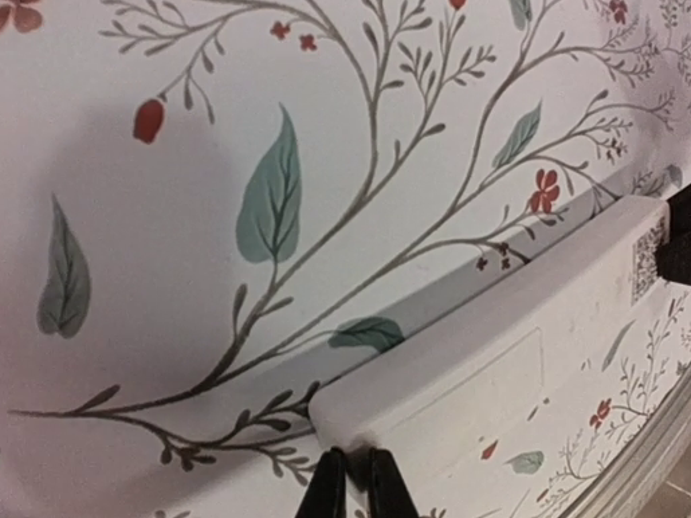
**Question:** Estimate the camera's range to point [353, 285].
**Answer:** 4 in or so.

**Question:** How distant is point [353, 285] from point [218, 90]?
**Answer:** Somewhere around 2 in.

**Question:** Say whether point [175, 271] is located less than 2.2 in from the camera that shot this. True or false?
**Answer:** false

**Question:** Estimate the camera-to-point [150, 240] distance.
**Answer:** Point [150, 240] sits about 3 in away.

